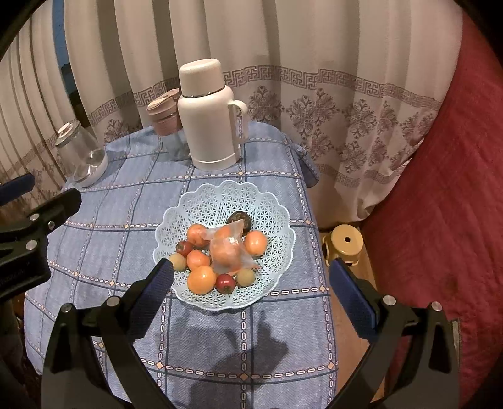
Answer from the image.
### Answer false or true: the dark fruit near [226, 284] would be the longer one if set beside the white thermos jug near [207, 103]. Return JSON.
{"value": "false"}

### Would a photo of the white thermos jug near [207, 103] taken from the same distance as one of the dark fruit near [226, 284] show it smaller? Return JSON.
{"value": "no"}

